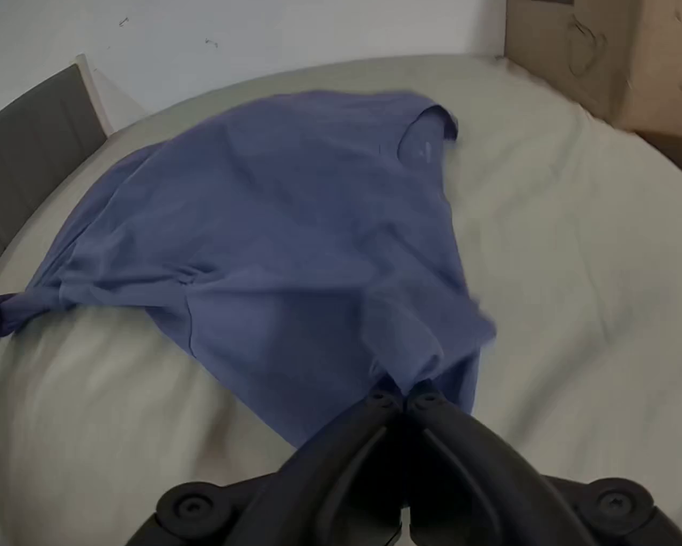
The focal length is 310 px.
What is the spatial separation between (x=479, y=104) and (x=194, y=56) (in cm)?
94.6

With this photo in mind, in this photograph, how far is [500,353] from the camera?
0.150 m

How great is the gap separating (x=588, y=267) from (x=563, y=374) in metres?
0.091

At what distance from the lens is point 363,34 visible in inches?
28.70

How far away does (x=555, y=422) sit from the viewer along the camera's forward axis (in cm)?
11.7

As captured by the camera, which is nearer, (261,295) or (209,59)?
(261,295)

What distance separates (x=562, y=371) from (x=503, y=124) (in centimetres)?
33.7

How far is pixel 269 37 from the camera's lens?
0.752m

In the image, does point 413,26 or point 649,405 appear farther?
point 413,26

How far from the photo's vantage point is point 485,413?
13.2 cm

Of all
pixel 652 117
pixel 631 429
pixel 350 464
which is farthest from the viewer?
pixel 652 117

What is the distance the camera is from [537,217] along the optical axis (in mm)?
211

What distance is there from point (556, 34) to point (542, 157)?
44.8cm

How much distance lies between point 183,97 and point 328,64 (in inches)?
21.60

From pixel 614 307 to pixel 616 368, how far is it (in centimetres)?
4.6

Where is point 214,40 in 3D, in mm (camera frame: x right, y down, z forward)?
(-451, -724, 756)

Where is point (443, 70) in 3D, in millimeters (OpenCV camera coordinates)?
(216, -464, 567)

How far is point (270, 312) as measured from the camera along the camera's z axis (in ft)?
0.669

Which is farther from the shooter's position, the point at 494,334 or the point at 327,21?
the point at 327,21

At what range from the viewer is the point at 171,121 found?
698mm

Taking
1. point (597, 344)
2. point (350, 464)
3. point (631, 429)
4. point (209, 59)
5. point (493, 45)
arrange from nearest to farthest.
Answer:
point (350, 464) → point (631, 429) → point (597, 344) → point (493, 45) → point (209, 59)

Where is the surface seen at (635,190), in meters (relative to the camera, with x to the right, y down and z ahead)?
(0.304, -0.085, 0.207)

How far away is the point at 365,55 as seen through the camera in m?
0.775
